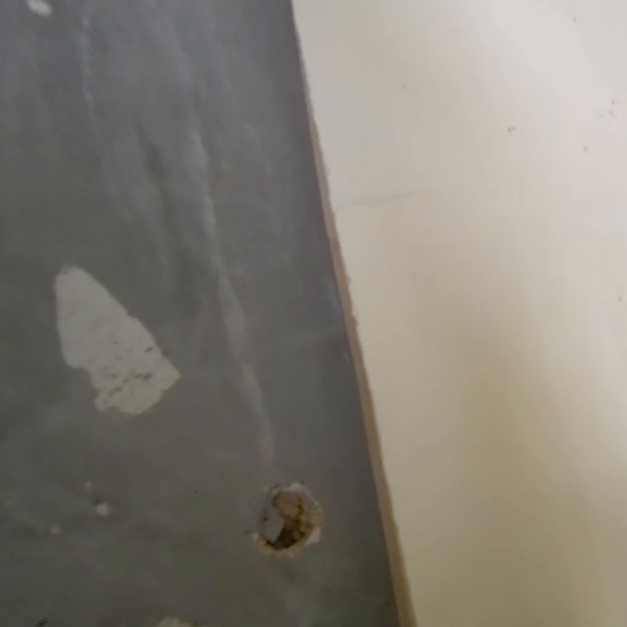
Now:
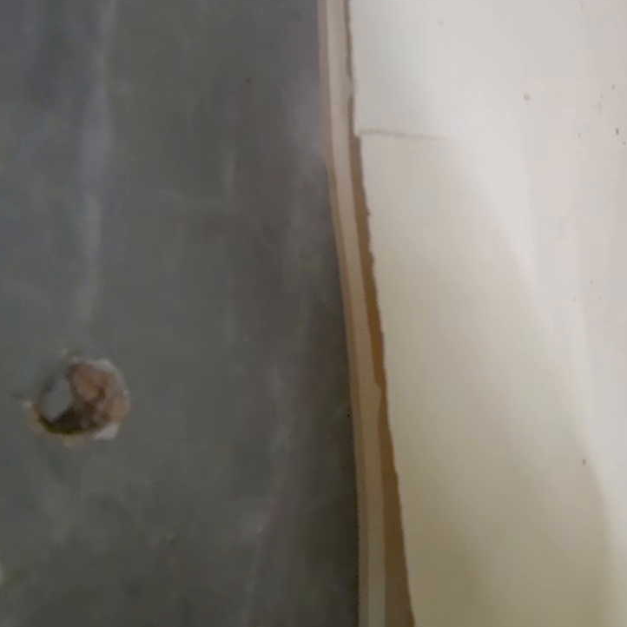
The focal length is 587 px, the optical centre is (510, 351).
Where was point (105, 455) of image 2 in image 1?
[318, 554]
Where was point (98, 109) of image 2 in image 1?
[227, 296]
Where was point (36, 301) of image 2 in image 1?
[234, 459]
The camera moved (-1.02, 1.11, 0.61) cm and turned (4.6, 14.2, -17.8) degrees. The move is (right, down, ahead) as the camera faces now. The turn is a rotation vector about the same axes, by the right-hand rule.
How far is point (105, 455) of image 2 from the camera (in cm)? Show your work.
Same point in image 1: (318, 554)
Lens distortion: small, but non-square pixels can throw off triangulation
Estimated depth ≈ 7.7 cm
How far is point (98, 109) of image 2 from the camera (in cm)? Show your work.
Same point in image 1: (227, 296)
Lens distortion: small, but non-square pixels can throw off triangulation
Estimated depth ≈ 7.7 cm
